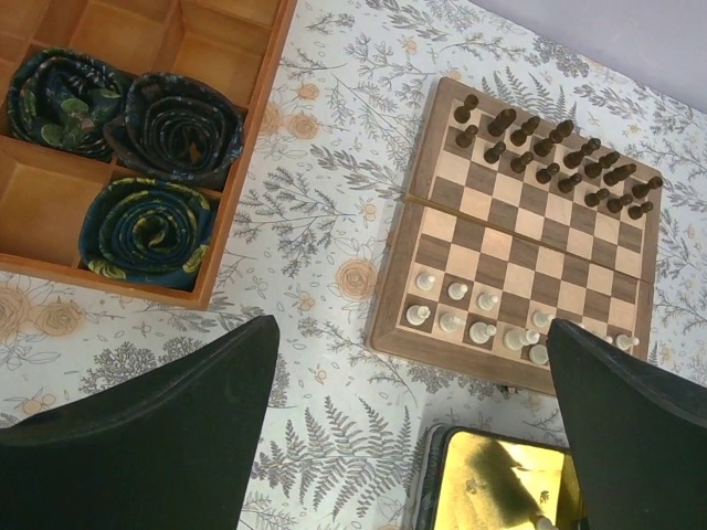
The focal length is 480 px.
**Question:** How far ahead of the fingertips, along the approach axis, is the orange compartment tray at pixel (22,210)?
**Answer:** Estimated 19.5 cm.

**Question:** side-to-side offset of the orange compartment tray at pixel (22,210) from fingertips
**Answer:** That's 31.7 cm left.

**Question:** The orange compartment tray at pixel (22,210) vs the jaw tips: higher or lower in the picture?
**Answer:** In the picture, the orange compartment tray at pixel (22,210) appears higher than the jaw tips.

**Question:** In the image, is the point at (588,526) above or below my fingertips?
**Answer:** In the image, the point at (588,526) is below the fingertips.

